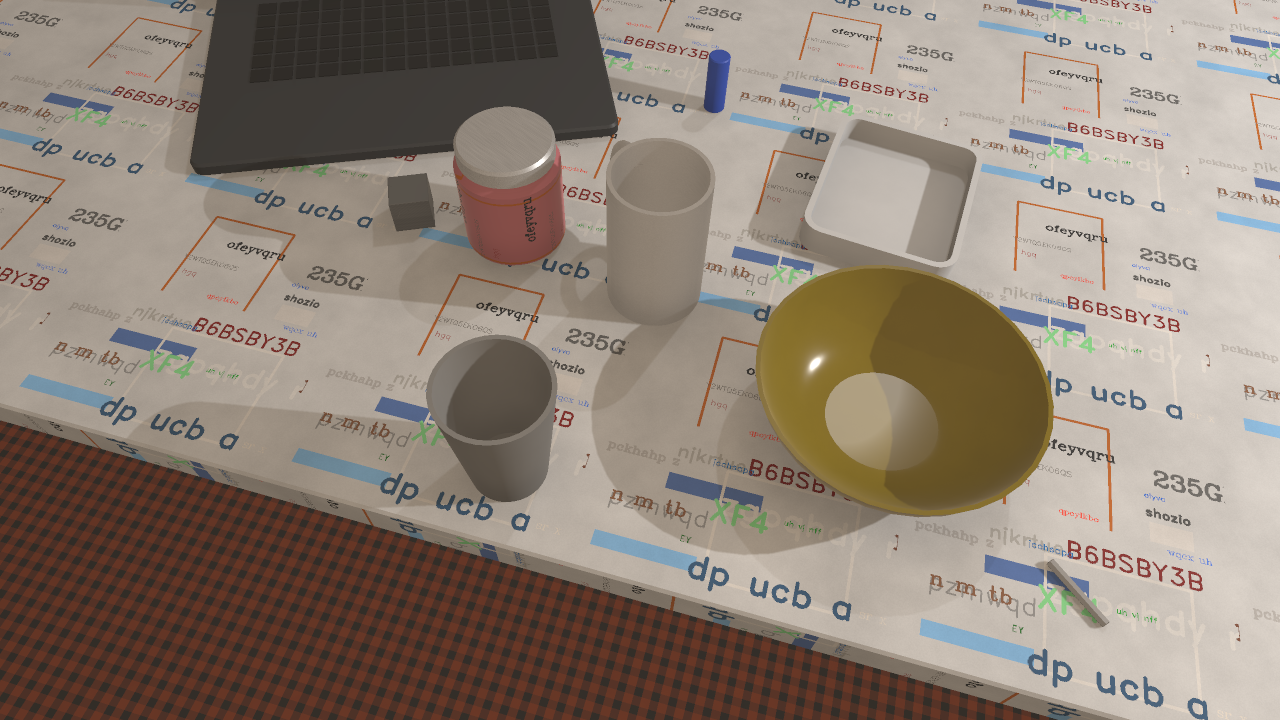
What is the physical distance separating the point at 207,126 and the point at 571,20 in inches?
12.85

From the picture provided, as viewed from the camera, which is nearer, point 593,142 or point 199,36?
point 593,142

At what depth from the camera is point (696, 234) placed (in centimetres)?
55.3

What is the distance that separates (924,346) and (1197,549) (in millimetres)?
204

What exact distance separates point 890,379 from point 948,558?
0.13 metres

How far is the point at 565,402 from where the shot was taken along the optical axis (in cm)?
58.2

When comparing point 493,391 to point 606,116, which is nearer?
point 493,391

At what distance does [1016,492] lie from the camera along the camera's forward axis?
55.3 cm

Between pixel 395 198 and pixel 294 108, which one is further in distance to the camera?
pixel 294 108

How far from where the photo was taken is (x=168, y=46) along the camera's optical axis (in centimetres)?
77.8

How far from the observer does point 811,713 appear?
1.11 meters

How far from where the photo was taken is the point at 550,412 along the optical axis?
47.1 cm

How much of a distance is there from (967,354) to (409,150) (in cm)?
45.6

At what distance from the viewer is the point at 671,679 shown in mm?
1133

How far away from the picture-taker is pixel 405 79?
74.3 centimetres

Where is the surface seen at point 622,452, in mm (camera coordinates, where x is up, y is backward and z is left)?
(-60, -562, 11)

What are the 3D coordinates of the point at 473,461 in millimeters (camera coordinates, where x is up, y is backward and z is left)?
(-57, -482, 93)

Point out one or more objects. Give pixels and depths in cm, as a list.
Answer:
- mug (657, 241): 54.4 cm
- laptop (389, 77): 74.4 cm
